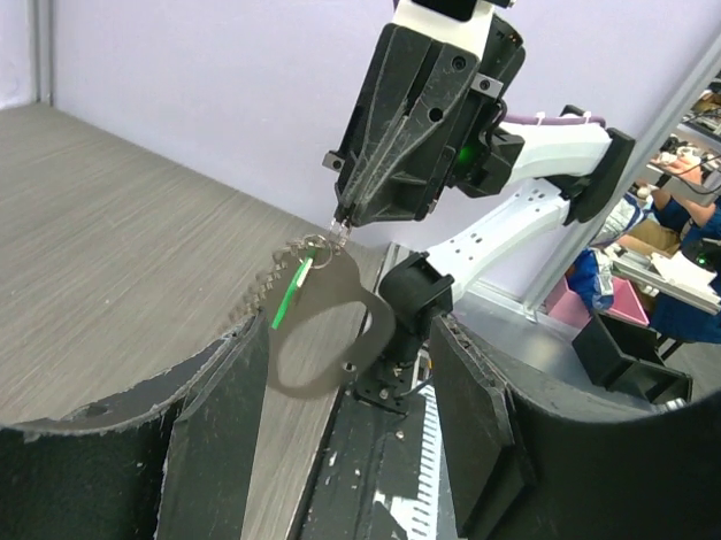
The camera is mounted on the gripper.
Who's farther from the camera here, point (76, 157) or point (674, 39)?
point (76, 157)
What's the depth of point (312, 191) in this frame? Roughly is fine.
86 cm
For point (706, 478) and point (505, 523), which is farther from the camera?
point (505, 523)
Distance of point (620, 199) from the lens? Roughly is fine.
74 cm
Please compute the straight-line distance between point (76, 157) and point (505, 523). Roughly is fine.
85 cm
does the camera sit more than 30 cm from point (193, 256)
yes
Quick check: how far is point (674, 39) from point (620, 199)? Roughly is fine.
24 cm
